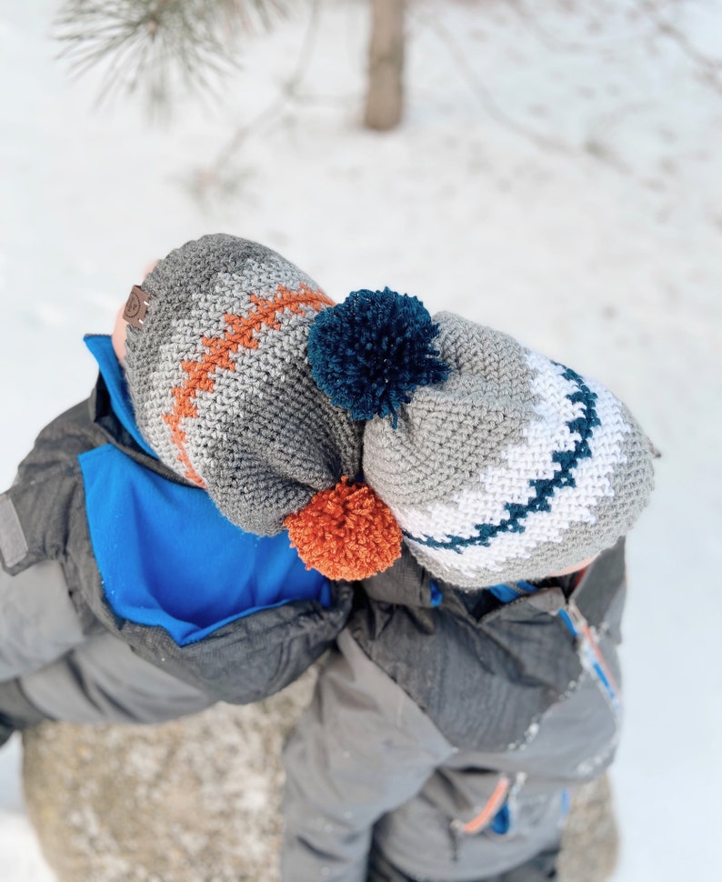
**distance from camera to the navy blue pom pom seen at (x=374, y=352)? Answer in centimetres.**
75.4 cm

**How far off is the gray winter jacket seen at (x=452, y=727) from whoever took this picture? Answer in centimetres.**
97.4 cm

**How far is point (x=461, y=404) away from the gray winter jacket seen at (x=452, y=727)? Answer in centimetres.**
35.5 cm

